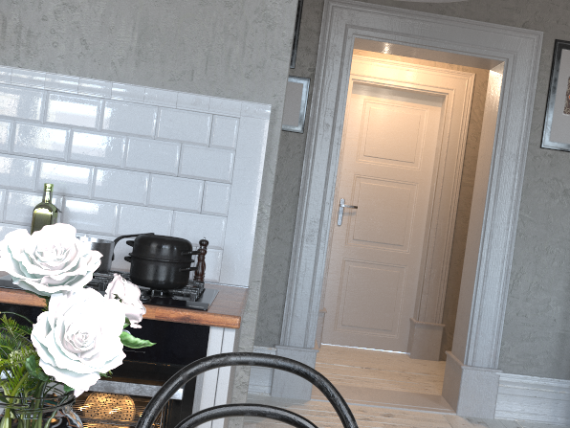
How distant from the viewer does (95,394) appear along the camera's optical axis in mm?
2377

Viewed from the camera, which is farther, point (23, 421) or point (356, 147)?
point (356, 147)

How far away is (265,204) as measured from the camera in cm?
313

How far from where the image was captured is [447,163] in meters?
6.90

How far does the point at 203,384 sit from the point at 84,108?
3.87 ft

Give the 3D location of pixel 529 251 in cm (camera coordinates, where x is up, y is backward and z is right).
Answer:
(-23, -512, 151)

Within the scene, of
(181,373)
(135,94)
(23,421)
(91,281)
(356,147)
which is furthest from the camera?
(356,147)

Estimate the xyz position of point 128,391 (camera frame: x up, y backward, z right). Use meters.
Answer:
(-0.48, -2.34, -0.42)

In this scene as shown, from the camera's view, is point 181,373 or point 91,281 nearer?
point 181,373

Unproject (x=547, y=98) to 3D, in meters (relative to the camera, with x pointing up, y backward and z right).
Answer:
(0.72, -5.09, 1.61)

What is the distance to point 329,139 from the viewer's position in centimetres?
508

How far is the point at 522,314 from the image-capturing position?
5131mm

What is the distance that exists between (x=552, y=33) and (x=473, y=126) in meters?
1.86

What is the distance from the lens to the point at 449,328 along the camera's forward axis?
6944 millimetres

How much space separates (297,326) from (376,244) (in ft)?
7.06

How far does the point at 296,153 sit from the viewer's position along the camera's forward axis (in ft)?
16.7

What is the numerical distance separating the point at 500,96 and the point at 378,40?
82 centimetres

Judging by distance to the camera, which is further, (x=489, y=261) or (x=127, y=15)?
(x=489, y=261)

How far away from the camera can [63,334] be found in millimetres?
884

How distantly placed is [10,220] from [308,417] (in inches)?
87.2

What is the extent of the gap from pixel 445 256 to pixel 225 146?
13.7ft

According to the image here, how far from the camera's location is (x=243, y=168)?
3.08 meters

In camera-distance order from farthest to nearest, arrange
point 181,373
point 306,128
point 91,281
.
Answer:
point 306,128
point 91,281
point 181,373
